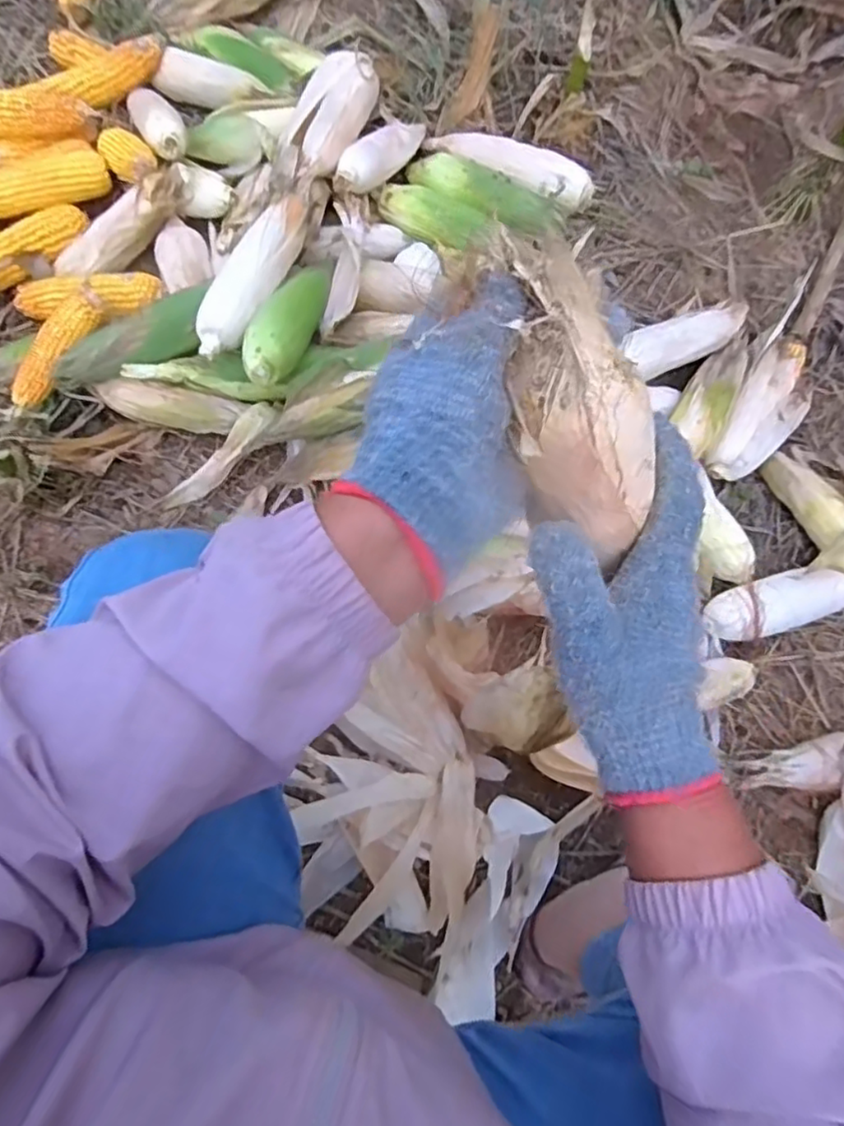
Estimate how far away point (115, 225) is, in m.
0.851
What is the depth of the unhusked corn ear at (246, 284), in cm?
78.2
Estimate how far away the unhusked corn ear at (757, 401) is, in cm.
88.9
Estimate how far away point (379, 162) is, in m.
0.910
